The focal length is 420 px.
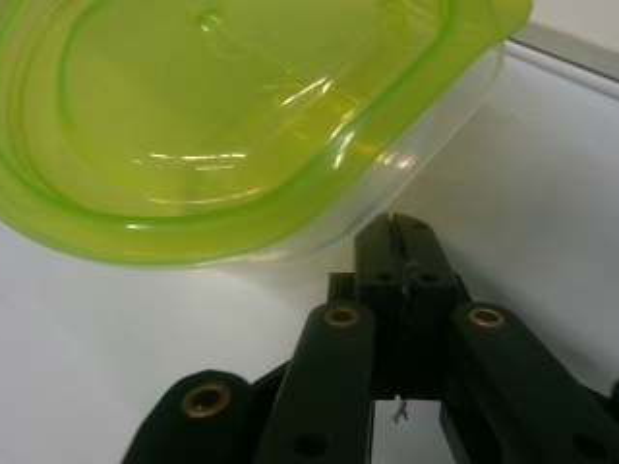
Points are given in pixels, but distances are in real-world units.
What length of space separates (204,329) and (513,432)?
3.64 inches

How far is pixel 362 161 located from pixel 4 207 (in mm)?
120

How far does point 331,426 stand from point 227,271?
76mm

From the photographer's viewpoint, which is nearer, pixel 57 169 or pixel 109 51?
pixel 57 169

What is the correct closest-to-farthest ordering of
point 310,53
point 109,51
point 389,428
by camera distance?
point 389,428, point 310,53, point 109,51

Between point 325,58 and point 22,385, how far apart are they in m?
0.137

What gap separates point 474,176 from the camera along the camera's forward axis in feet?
0.402

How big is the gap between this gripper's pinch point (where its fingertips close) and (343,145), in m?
0.031

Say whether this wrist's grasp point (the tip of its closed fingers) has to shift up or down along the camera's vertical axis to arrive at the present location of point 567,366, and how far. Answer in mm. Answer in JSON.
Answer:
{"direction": "down", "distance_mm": 26}

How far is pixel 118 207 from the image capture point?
129 mm

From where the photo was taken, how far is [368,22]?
0.151 meters

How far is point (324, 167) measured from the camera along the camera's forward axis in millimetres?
110

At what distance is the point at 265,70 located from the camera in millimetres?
148

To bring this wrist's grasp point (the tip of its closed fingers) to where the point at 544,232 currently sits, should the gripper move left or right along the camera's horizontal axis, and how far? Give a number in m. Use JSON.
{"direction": "right", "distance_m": 0.046}

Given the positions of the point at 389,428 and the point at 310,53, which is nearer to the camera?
the point at 389,428

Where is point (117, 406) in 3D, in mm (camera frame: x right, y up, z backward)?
(-52, -48, -120)

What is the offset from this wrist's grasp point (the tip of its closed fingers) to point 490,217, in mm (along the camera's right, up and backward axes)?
(33, 11, -5)

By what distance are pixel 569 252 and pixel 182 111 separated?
0.130m

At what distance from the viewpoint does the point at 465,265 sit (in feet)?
0.368

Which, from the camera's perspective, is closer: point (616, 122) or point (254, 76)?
point (616, 122)

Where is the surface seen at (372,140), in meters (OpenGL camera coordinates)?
(0.017, 0.025, -0.112)

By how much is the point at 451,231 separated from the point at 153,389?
0.094m

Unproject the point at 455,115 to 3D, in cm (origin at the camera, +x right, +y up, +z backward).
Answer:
(4.3, 3.5, -12.1)

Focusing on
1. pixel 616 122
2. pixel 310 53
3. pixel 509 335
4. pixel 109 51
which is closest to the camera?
pixel 509 335

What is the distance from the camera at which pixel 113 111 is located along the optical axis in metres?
0.160

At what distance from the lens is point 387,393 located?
0.252ft

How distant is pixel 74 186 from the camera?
14.0 cm
